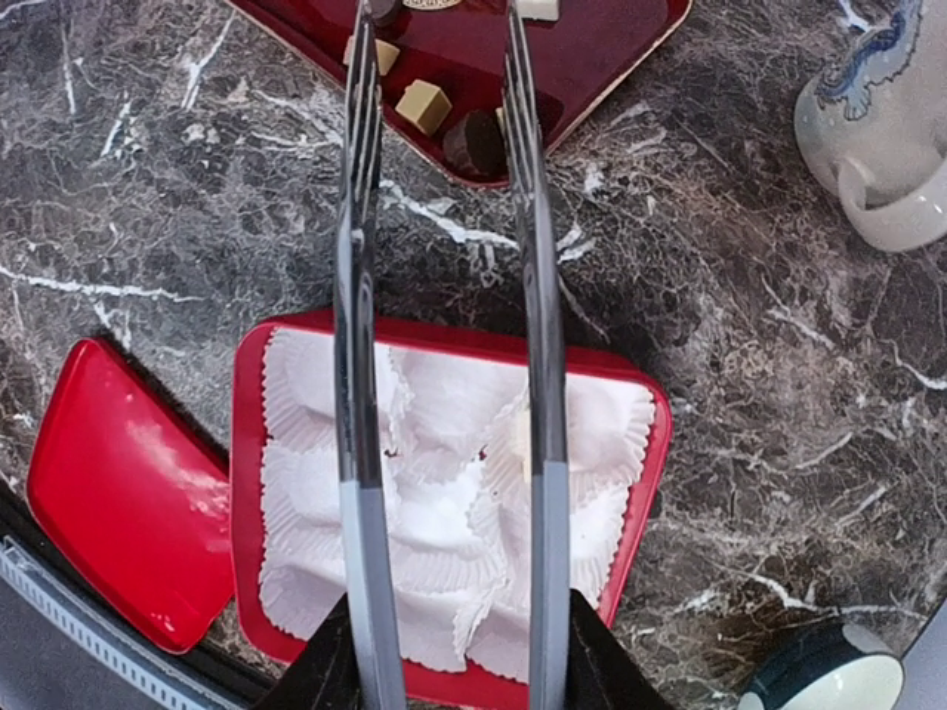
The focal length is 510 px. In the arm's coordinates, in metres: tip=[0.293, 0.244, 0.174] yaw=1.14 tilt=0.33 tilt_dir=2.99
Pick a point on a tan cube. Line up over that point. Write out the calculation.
Tan cube: pixel (425, 107)
Where the gripper would land: (491, 430)
Gap right in the picture ≈ -0.028 m
Gap up in the picture ≈ 0.147 m
Picture right, in the arm's axes = (cos(yaw), sin(yaw)) = (cos(1.14), sin(1.14)) = (0.418, 0.909)
Picture up, in the arm's axes = (-sin(yaw), cos(yaw)) = (-0.909, 0.418)
Move = gap right × picture right + gap up × picture up = -0.028 × (0.418, 0.909) + 0.147 × (-0.909, 0.418) = (-0.145, 0.036) m
Goal = tip + move = (0.293, 0.244) + (-0.145, 0.036) = (0.148, 0.280) m
Length of the move = √((-0.145)² + 0.036²) = 0.149 m
Already lined up (within 0.02 m)? 0.149 ≥ 0.02, so no
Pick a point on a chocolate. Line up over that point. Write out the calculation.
Chocolate: pixel (475, 151)
Where the gripper would land: (491, 430)
Gap right in the picture ≈ -0.005 m
Gap up in the picture ≈ 0.124 m
Picture right, in the arm's axes = (cos(yaw), sin(yaw)) = (cos(1.14), sin(1.14)) = (0.418, 0.909)
Picture up, in the arm's axes = (-sin(yaw), cos(yaw)) = (-0.909, 0.418)
Move = gap right × picture right + gap up × picture up = -0.005 × (0.418, 0.909) + 0.124 × (-0.909, 0.418) = (-0.115, 0.047) m
Goal = tip + move = (0.293, 0.244) + (-0.115, 0.047) = (0.178, 0.291) m
Length of the move = √((-0.115)² + 0.047²) = 0.124 m
Already lined up (within 0.02 m)? 0.124 ≥ 0.02, so no
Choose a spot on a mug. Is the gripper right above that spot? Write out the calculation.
Mug: pixel (873, 114)
Where the gripper would land: (491, 430)
Gap right in the picture ≈ 0.158 m
Gap up in the picture ≈ 0.138 m
Picture right, in the arm's axes = (cos(yaw), sin(yaw)) = (cos(1.14), sin(1.14)) = (0.418, 0.909)
Picture up, in the arm's axes = (-sin(yaw), cos(yaw)) = (-0.909, 0.418)
Move = gap right × picture right + gap up × picture up = 0.158 × (0.418, 0.909) + 0.138 × (-0.909, 0.418) = (-0.059, 0.201) m
Goal = tip + move = (0.293, 0.244) + (-0.059, 0.201) = (0.234, 0.445) m
Length of the move = √((-0.059)² + 0.201²) = 0.209 m
Lined up (within 0.02 m)? 0.209 ≥ 0.02, so no
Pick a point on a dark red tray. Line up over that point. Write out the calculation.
Dark red tray: pixel (586, 52)
Where the gripper would land: (491, 430)
Gap right in the picture ≈ 0.049 m
Gap up in the picture ≈ 0.185 m
Picture right, in the arm's axes = (cos(yaw), sin(yaw)) = (cos(1.14), sin(1.14)) = (0.418, 0.909)
Picture up, in the arm's axes = (-sin(yaw), cos(yaw)) = (-0.909, 0.418)
Move = gap right × picture right + gap up × picture up = 0.049 × (0.418, 0.909) + 0.185 × (-0.909, 0.418) = (-0.148, 0.122) m
Goal = tip + move = (0.293, 0.244) + (-0.148, 0.122) = (0.145, 0.366) m
Length of the move = √((-0.148)² + 0.122²) = 0.192 m
Already lined up (within 0.02 m)? 0.192 ≥ 0.02, so no
